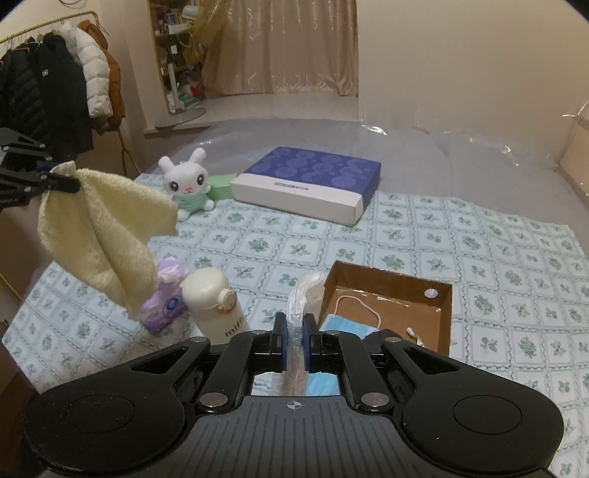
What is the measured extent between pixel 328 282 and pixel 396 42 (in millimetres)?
1202

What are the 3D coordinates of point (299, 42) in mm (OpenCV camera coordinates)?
(42, -1585, 1611)

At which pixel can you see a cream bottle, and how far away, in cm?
[214,298], 30.8 cm

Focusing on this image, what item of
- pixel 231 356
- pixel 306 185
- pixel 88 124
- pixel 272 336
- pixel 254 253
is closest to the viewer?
pixel 231 356

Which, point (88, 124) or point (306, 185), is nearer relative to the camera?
point (306, 185)

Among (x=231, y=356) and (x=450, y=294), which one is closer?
(x=231, y=356)

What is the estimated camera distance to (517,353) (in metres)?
0.358

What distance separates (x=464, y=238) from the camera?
571mm

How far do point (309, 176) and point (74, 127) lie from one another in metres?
1.097

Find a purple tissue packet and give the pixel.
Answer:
[166,298]

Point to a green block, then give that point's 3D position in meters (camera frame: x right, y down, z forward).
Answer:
(221, 184), at (-0.212, -0.203, 0.768)

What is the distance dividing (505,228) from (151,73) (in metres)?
2.215

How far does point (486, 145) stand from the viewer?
997 mm

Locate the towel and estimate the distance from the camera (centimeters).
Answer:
[103,228], 26.8 centimeters

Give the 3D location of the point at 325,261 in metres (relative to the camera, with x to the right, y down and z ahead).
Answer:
(0.064, 0.015, 0.569)

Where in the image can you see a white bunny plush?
(186, 182)

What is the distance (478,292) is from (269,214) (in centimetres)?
53.4

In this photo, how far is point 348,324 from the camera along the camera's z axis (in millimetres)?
451

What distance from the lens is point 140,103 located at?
1.499 m

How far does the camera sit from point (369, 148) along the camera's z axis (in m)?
0.976

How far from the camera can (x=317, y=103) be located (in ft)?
5.197

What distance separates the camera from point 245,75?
1.905 m
